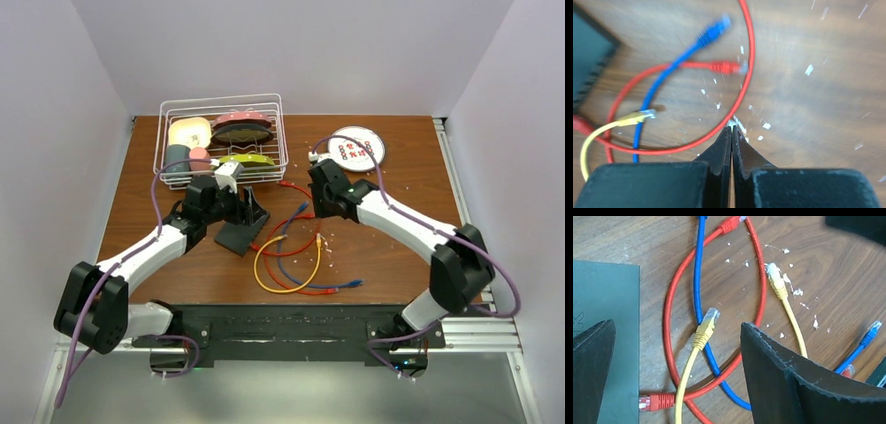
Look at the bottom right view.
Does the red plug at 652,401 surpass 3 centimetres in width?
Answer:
no
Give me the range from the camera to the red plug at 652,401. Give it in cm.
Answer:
23.9 centimetres
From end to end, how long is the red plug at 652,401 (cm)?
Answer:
3.1 centimetres
